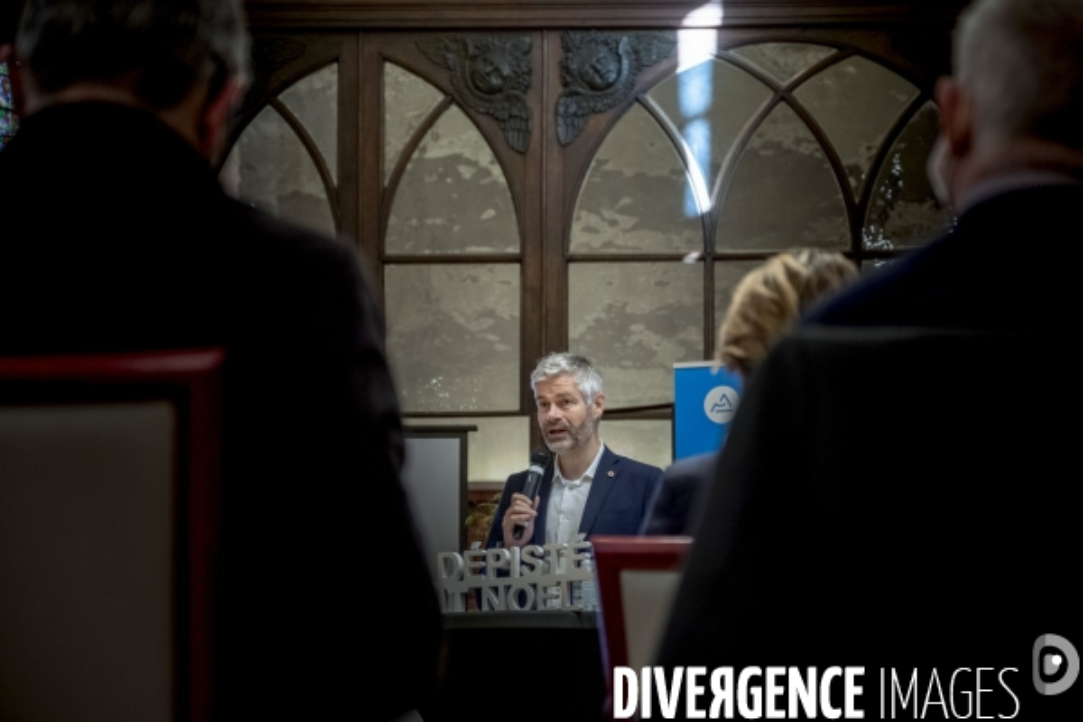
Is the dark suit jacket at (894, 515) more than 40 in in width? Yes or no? No.
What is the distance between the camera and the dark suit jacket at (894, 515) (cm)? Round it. Roughly 226 cm.
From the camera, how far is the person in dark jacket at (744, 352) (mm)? 3275 mm from the camera.
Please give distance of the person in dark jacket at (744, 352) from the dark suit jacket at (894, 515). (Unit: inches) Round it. Somewhere around 41 in.
